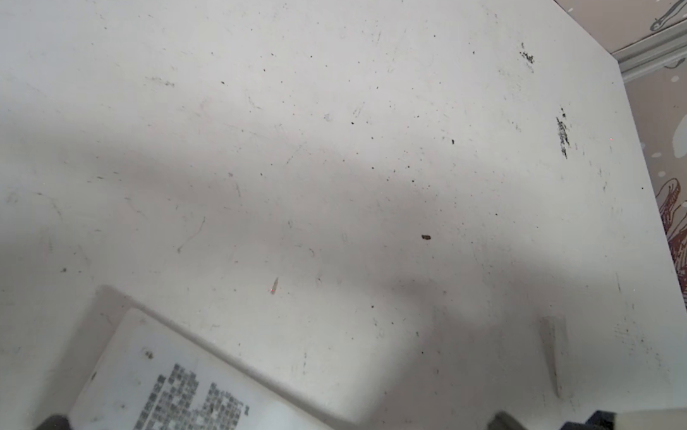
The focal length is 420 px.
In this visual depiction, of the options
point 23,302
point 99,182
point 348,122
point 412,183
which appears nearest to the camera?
point 23,302

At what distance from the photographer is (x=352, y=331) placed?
0.236 meters

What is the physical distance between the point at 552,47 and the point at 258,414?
57.2cm

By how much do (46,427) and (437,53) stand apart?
1.199 feet

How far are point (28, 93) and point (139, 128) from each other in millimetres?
44

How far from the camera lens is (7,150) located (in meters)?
0.139

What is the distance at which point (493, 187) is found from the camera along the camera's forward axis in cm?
38.2

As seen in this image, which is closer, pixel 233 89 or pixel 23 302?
pixel 23 302

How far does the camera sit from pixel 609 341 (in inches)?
18.24

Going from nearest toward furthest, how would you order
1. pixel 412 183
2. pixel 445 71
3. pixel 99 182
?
pixel 99 182
pixel 412 183
pixel 445 71

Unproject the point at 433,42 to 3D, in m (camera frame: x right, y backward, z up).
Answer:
(0.074, -0.374, 0.139)

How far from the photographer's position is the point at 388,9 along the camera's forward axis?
338mm

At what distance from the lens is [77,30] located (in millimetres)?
165

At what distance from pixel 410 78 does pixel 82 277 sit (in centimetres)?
26.7

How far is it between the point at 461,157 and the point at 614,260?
0.277 meters

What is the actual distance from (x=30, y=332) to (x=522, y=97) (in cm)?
47.1

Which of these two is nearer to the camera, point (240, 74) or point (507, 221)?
point (240, 74)

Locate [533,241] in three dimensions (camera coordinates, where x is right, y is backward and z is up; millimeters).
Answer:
(161, -408, -20)

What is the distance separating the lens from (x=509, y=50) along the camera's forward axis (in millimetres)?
482

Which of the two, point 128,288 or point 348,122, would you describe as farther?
point 348,122

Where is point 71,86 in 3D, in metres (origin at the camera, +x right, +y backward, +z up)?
(-0.112, -0.159, 0.050)

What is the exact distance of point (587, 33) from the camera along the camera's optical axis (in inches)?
27.62

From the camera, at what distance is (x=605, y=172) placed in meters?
0.588
